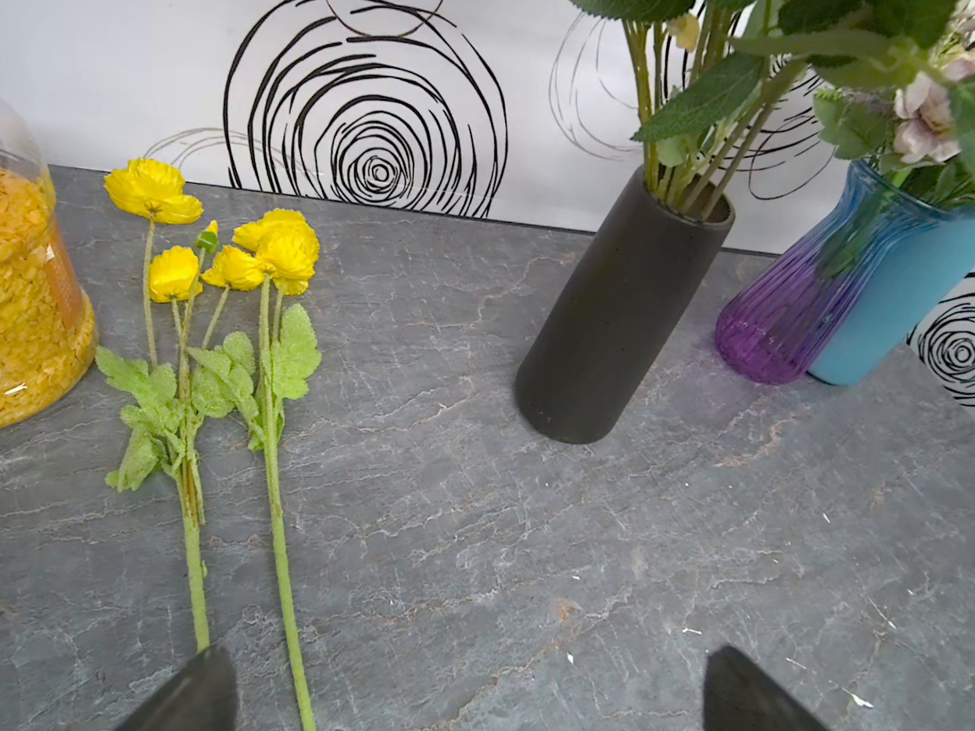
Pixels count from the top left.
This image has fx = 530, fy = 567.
In this image, the depth of the black vase @ <646, 260> is roughly 33.8 cm.
To grasp the black vase @ <646, 260>, the gripper must open about 8.1 cm.
The distance from the camera to the purple vase @ <776, 326> is 55.2 cm.
As the crow flies, the black vase @ <646, 260> to the purple vase @ <776, 326> is 30.0 cm.
